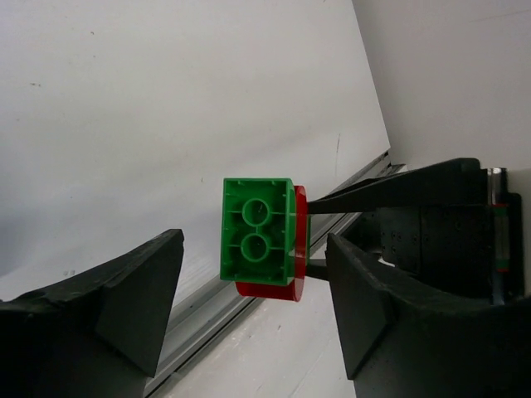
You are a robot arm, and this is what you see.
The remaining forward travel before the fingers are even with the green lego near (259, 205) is 1.4 cm.
